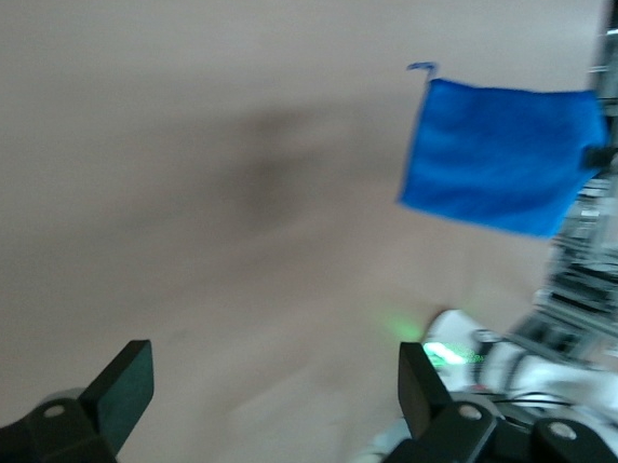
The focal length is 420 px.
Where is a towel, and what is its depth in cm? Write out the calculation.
Pixel: (496, 155)
Edge pixels: (490, 226), (520, 90)
Size in pixels = √((520 − 490)² + (226 − 90)²) = 139 px
Physical size ≈ 15.7 cm
Depth = focal length × physical size ÷ size in pixels = 420 × 15.7 ÷ 139 = 47.4 cm
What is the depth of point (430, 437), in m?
0.092
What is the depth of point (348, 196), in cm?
72.6
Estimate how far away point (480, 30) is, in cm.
86.8
